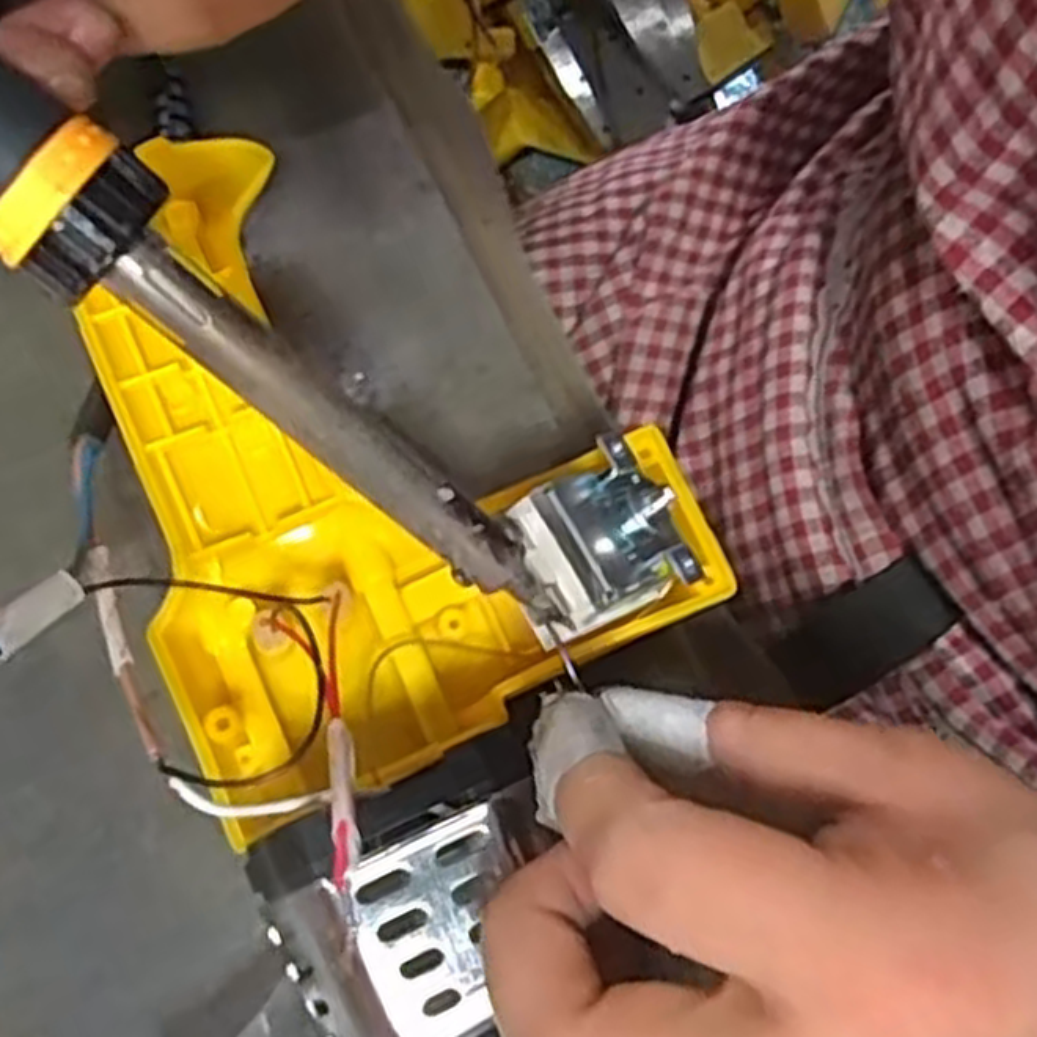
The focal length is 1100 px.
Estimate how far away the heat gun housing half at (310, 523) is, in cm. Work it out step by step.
Edge pixels: (152, 140), (467, 741)
Actual size ≈ 15.4 cm
Size in pixels = sqrt((467 - 152)^2 + (741 - 140)^2) = 679 px
Distance from the camera = focal length * actual size / size in pixels = 1100 * 15.4 / 679 = 24.9 cm
